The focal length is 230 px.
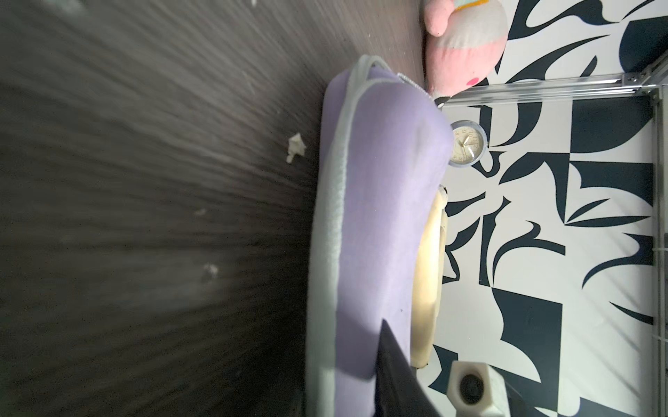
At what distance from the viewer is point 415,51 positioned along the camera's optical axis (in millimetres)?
252

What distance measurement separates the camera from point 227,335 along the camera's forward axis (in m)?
0.067

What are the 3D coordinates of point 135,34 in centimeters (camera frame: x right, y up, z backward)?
(-3.6, 2.7, -4.1)

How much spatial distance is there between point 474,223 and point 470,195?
0.235ft

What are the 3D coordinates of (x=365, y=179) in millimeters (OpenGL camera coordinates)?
(7, 6, -66)

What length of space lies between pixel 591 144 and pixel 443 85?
1.747ft

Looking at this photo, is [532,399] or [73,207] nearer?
[73,207]

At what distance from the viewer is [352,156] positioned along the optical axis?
0.212 feet

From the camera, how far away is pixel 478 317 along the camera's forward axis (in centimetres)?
57.9

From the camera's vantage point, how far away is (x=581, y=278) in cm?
51.5

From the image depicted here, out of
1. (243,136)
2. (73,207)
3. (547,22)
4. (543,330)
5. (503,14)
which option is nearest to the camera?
(73,207)

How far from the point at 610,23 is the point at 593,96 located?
0.171m

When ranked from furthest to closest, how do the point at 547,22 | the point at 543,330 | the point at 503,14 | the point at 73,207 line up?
the point at 543,330 > the point at 547,22 > the point at 503,14 > the point at 73,207

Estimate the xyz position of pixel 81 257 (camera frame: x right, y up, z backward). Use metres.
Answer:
(-0.042, -0.009, -0.038)

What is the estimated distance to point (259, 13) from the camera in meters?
0.063

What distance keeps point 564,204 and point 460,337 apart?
39.1 cm

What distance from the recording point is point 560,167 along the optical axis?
22.54 inches

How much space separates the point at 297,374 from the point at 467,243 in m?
0.662

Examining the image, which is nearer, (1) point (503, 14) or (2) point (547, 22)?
(1) point (503, 14)

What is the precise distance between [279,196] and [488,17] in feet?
1.078

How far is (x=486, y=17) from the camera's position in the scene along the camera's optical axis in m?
0.264

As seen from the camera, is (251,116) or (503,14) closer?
(251,116)

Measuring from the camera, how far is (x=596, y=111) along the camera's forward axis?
56.5 cm
